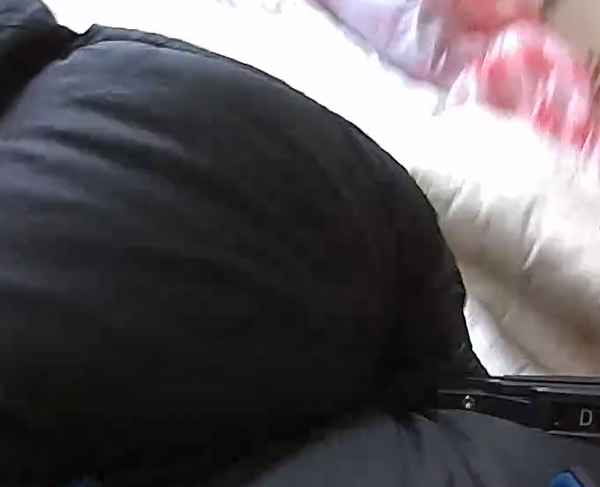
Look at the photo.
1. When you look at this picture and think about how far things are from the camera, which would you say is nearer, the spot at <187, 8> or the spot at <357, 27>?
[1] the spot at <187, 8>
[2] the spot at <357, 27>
1
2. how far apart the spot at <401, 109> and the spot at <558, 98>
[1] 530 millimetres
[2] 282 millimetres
2
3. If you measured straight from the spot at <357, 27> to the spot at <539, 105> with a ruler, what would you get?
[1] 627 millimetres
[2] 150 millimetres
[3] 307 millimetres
3
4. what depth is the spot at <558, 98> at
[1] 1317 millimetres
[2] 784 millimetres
2
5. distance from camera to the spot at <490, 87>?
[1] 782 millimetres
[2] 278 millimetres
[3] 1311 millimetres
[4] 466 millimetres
1
